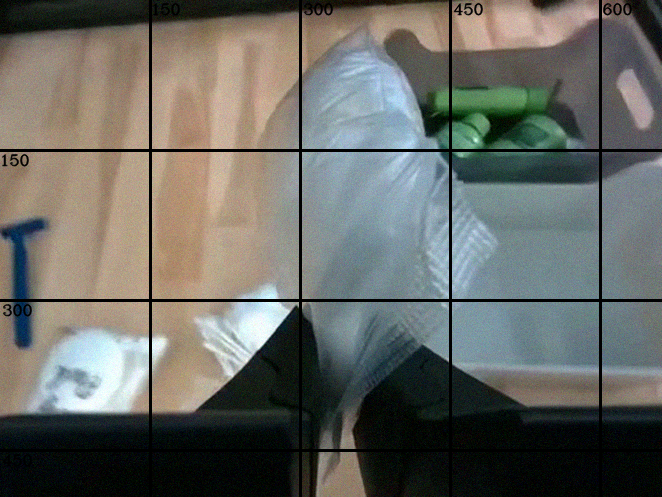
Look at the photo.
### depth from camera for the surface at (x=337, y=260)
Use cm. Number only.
8.3

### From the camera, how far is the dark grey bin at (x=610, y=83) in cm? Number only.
39.0

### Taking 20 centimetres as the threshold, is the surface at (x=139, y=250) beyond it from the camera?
Yes.

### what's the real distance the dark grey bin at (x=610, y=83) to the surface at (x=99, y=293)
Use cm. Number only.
45.6

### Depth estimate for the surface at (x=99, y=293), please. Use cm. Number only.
35.0

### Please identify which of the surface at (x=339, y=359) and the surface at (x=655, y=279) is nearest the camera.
surface at (x=339, y=359)

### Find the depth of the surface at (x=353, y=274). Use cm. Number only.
8.1

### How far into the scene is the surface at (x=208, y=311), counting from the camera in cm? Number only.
34.5

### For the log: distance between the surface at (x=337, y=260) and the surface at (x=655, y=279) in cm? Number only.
32.7

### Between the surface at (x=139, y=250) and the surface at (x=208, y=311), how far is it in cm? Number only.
8.5

